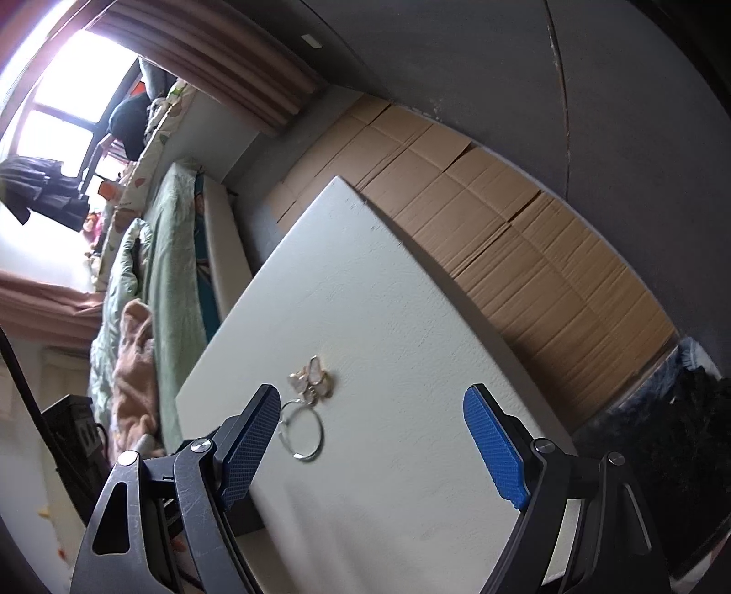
The distance from the camera to point <189, 120> exceeds that to point <427, 518> by 84.2 cm.
The nearer to the camera, of point <527, 407> and point <586, 358>, is point <527, 407>.
The distance between the camera and point <587, 329> comes out to 43.6 cm.
Measured point to point, point <527, 407> and point <189, 120> are 170.8 cm apart.
Between point <177, 250> and point <244, 280>, the one that comes first in depth is point <177, 250>.
